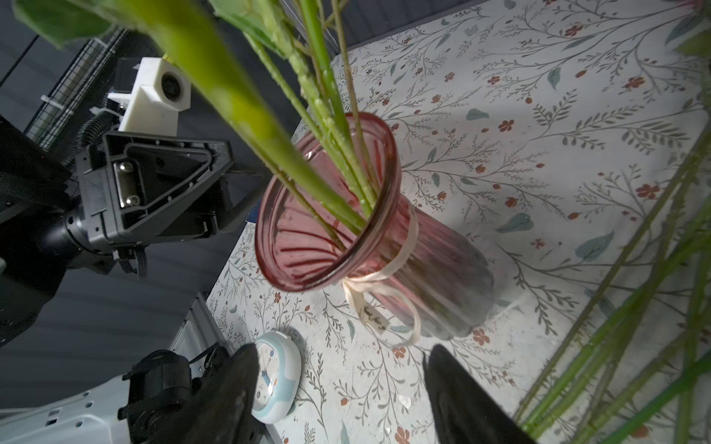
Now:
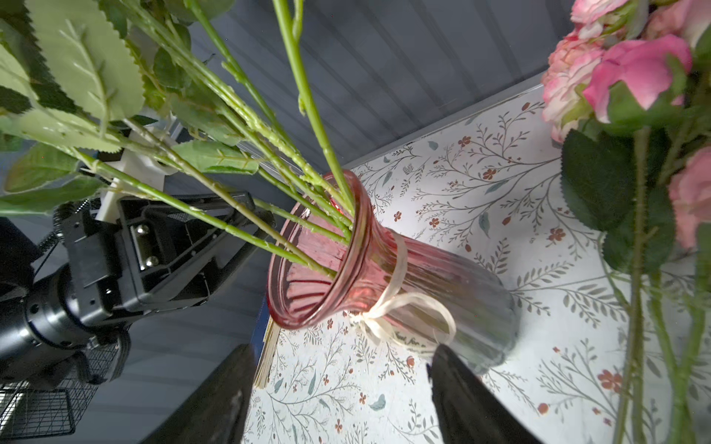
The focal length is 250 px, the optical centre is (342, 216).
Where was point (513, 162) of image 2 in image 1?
[606, 17]
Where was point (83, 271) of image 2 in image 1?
moved
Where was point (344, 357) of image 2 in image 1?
hidden
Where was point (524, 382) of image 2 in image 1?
[559, 199]
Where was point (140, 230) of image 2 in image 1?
moved
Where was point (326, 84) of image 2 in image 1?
out of view
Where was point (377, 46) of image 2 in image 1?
out of view
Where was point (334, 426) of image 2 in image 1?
hidden
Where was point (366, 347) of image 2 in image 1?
hidden
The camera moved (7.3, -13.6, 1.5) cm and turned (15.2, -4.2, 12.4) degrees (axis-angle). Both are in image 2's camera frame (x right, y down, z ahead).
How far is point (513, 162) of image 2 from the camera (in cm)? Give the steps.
Same point in image 1: (606, 17)
Lens distortion: small, but non-square pixels can throw off triangulation
Depth by eye ~ 30.4 cm
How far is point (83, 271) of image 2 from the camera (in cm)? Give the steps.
Same point in image 1: it moved, so can't triangulate
Depth by eye ~ 14.1 cm
